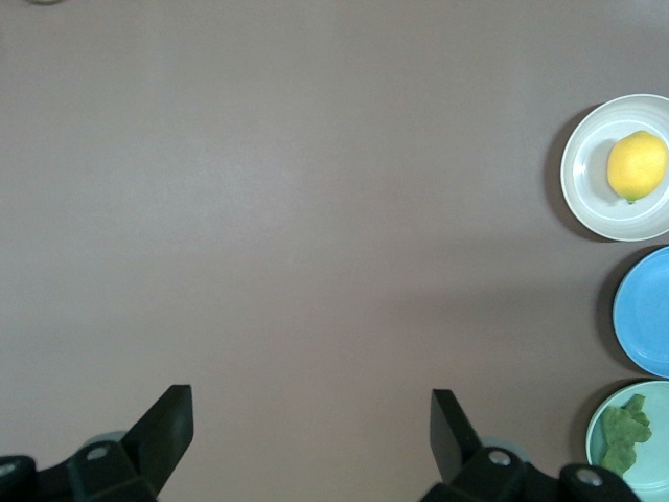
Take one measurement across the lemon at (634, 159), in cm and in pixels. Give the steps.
True span ≈ 7.9 cm
Edges: (623, 138), (652, 191)
Span in pixels = √((652 − 623)² + (191 − 138)²) = 60 px
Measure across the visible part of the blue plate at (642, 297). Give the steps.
True span ≈ 15.3 cm
Edges: (640, 261), (640, 366)
Span in pixels = 366 − 261 = 105 px
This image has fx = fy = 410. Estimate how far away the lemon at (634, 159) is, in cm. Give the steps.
Distance = focal length × true span / span in pixels = 410 × 7.9 / 60 = 54.0 cm
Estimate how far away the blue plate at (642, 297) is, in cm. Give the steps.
Distance = focal length × true span / span in pixels = 410 × 15.3 / 105 = 59.7 cm
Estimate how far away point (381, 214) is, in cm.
59.5
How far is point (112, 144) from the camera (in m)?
0.599
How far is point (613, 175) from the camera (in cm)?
54.5
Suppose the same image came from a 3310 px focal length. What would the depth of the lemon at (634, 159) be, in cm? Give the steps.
Distance = focal length × true span / span in pixels = 3310 × 7.9 / 60 = 435.8 cm
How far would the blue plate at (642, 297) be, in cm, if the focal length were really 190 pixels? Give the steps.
Distance = focal length × true span / span in pixels = 190 × 15.3 / 105 = 27.7 cm
